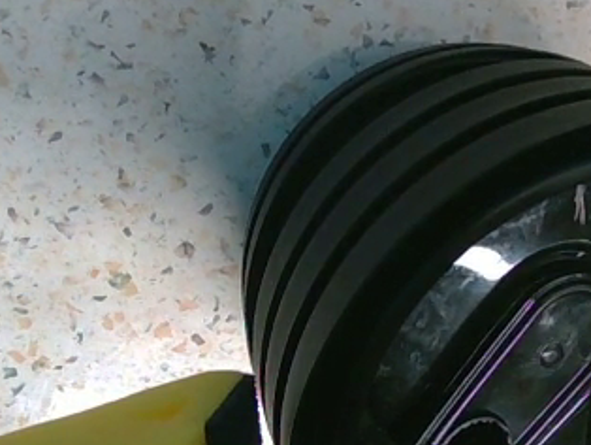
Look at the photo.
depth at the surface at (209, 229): 157 millimeters
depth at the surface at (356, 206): 97 millimeters
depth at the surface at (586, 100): 97 millimeters
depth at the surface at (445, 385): 115 millimeters
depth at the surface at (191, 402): 85 millimeters
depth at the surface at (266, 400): 113 millimeters
